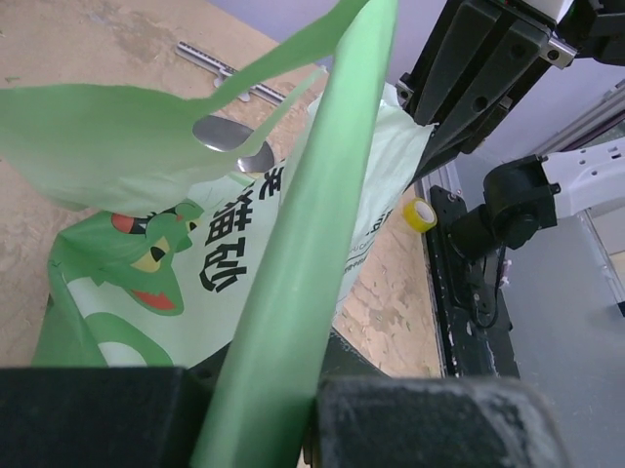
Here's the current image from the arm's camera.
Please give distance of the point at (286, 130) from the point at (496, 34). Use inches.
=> Looks like 11.9 in.
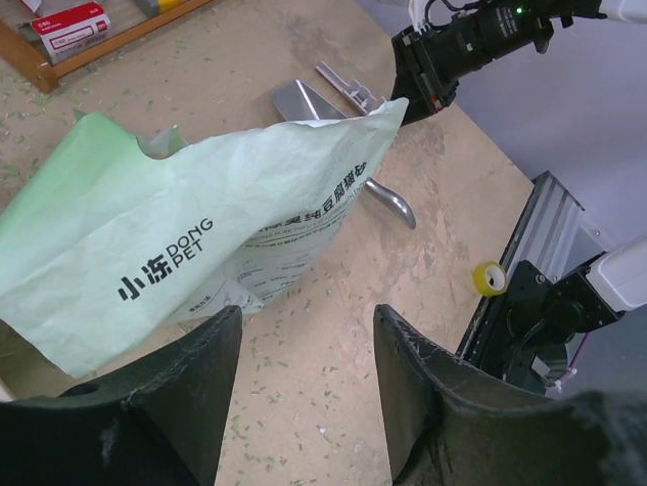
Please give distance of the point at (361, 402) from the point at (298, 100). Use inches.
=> Looks like 14.2 in.
